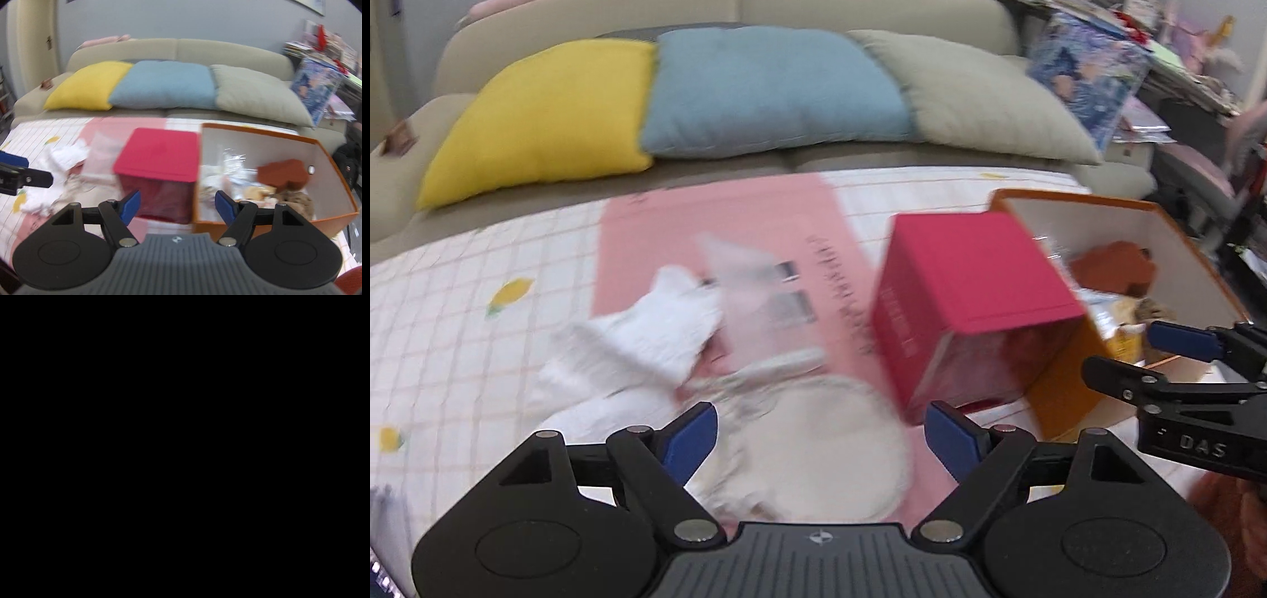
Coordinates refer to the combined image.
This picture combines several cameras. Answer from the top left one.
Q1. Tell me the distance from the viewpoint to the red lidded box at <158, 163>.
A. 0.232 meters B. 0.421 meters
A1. A

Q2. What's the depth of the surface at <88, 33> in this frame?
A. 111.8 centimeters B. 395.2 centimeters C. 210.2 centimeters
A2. A

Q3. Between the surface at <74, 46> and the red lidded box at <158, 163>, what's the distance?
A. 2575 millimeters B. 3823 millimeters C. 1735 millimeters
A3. C

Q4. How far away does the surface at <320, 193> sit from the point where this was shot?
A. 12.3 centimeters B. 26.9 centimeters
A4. B

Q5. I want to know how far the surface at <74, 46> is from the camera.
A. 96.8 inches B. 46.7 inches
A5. B

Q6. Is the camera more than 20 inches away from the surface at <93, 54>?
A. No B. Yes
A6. B

